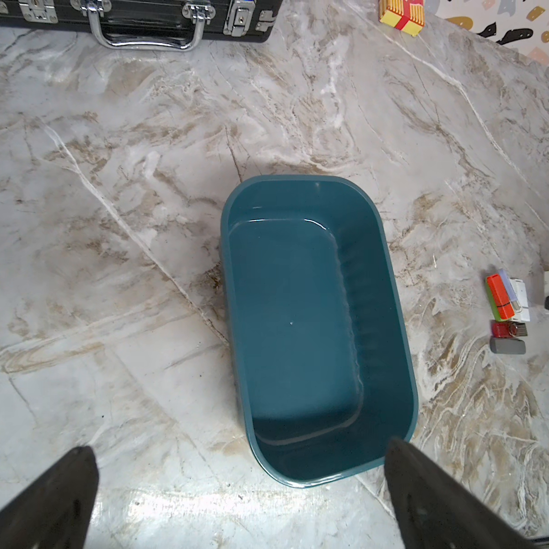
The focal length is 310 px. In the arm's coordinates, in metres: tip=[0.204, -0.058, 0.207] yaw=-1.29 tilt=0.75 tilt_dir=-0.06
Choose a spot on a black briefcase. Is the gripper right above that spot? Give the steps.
Black briefcase: at (126, 24)
Where the gripper would land: (177, 390)
Error right in the picture ≈ -0.069 m
Error up in the picture ≈ 0.334 m
Picture right, in the arm's axes = (cos(yaw), sin(yaw)) = (cos(-1.29), sin(-1.29)) = (0.277, -0.961)
Picture up, in the arm's axes = (-sin(yaw), cos(yaw)) = (0.961, 0.277)
Move = error right * picture right + error up * picture up = -0.069 * (0.277, -0.961) + 0.334 * (0.961, 0.277) = (0.302, 0.159) m
Target = tip + move = (0.204, -0.058) + (0.302, 0.159) = (0.506, 0.101) m
Length of the move = sqrt(0.302^2 + 0.159^2) = 0.341 m
Lined up (within 0.02 m)? 0.341 >= 0.02, so no
